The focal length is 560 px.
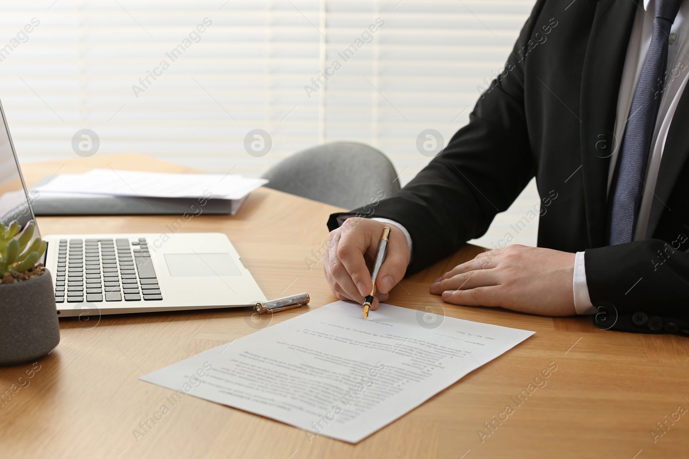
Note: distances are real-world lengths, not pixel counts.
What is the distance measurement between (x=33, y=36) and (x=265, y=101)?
1159 millimetres

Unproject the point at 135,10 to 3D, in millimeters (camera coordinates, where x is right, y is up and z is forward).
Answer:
(-1005, 1051, 2670)

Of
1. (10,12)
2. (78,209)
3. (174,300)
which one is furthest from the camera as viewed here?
(10,12)

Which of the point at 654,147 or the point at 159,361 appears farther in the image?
the point at 654,147

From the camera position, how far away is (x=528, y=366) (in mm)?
668

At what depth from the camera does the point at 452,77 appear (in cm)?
269

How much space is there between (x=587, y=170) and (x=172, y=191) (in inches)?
40.2

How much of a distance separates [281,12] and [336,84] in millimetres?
434

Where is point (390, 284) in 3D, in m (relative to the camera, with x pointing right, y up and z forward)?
(0.07, -0.09, 0.86)

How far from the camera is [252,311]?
83cm

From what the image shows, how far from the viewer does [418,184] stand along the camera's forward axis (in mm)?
1163

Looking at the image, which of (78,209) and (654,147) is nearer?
(654,147)

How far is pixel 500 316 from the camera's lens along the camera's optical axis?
83cm

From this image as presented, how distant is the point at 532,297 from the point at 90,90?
2.63 metres

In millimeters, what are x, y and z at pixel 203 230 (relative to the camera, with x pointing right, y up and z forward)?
(-325, -2, 1283)

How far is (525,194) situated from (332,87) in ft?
3.58

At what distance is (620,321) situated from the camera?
78 cm

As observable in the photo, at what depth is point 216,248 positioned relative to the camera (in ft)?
3.59

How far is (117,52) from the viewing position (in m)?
2.73

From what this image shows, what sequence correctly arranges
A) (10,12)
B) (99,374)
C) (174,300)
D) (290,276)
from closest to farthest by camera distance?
(99,374) → (174,300) → (290,276) → (10,12)

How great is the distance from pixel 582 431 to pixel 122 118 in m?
2.75

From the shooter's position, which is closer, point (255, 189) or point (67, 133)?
point (255, 189)

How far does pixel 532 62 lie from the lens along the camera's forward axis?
125cm
